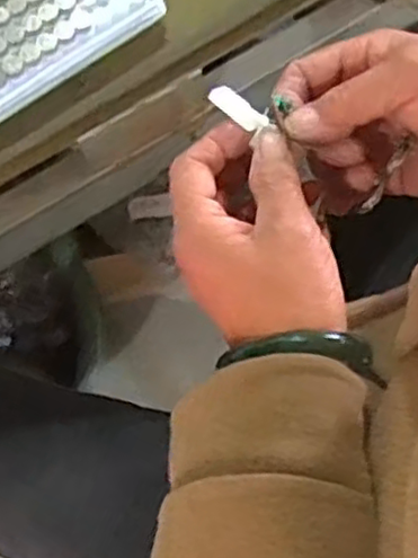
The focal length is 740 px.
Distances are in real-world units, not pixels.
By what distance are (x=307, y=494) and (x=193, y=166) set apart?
161 millimetres

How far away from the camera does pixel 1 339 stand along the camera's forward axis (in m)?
1.001

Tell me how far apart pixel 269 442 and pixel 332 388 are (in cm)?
3.5

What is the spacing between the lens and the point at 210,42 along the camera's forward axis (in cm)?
44.7

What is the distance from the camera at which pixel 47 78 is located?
43.2 cm

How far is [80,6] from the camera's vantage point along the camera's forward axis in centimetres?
43.9

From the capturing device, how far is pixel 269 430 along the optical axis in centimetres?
28.5

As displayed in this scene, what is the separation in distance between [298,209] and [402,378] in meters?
0.092

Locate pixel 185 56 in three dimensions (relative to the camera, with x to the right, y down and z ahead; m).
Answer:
(-0.013, -0.125, 0.445)

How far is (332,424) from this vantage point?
0.289 meters

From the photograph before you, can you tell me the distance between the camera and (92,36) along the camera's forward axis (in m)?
0.436

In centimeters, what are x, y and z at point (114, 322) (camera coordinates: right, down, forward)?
(-13.6, 6.7, 108.1)

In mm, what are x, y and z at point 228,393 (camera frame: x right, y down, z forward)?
(8, 48, 304)

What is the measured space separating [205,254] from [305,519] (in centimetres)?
12.5

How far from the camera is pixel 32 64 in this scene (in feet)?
1.398

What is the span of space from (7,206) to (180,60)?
0.561 feet

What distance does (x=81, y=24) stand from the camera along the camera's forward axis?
1.429ft

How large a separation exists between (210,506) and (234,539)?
1.7 cm
